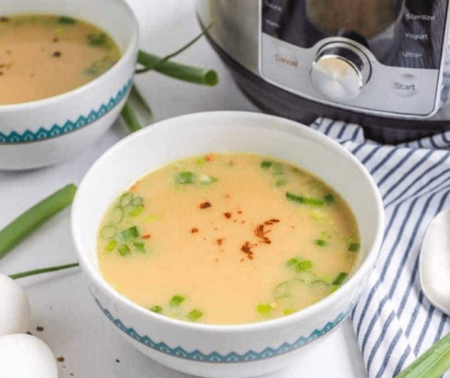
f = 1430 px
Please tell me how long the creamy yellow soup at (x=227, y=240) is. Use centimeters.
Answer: It measures roughly 13.2 cm.
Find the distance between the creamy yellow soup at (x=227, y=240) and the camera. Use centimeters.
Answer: Depth: 72.8 cm.
